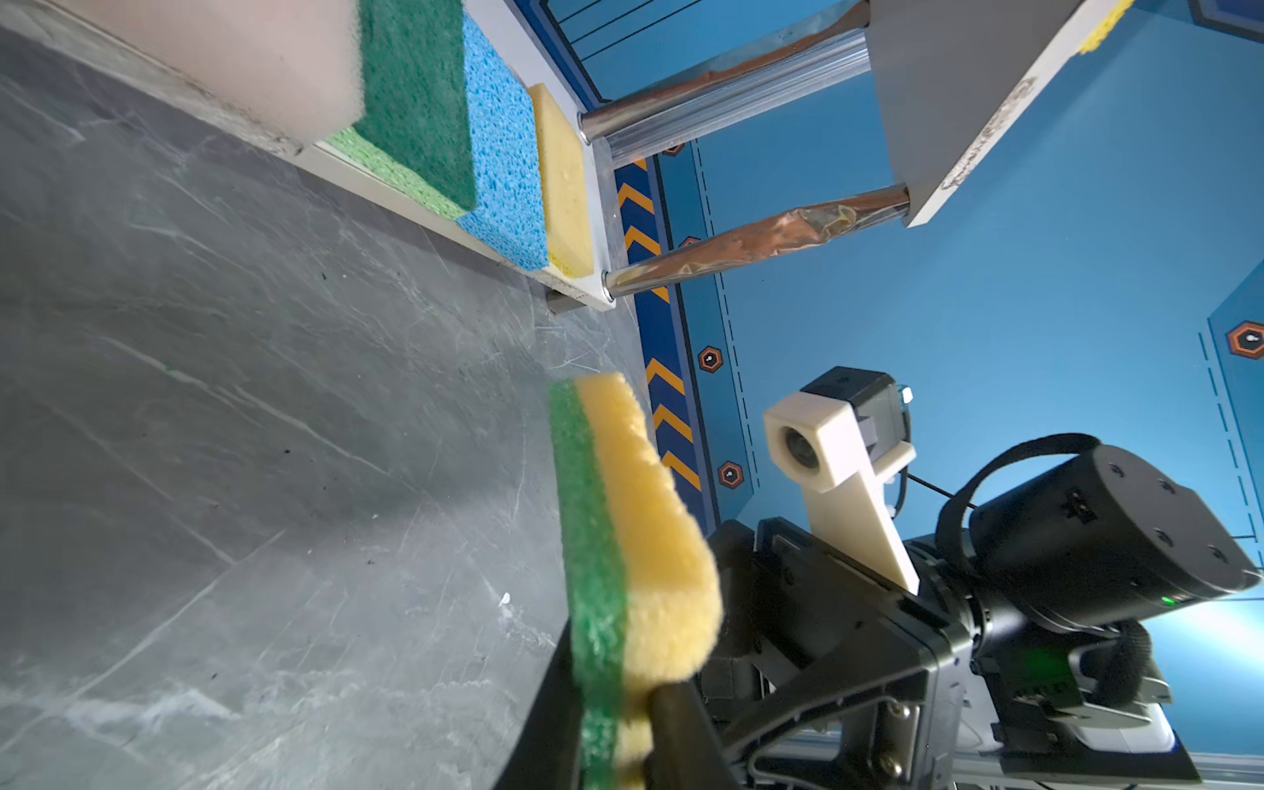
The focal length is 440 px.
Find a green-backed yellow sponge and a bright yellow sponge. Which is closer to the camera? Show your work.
Green-backed yellow sponge: pixel (642, 580), depth ≈ 6.2 cm
Bright yellow sponge: pixel (563, 182), depth ≈ 33.2 cm
Depths: 6.2 < 33.2
Closer to the camera: green-backed yellow sponge
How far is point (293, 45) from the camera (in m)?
0.13
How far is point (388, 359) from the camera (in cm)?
26.0
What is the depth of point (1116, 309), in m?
0.61
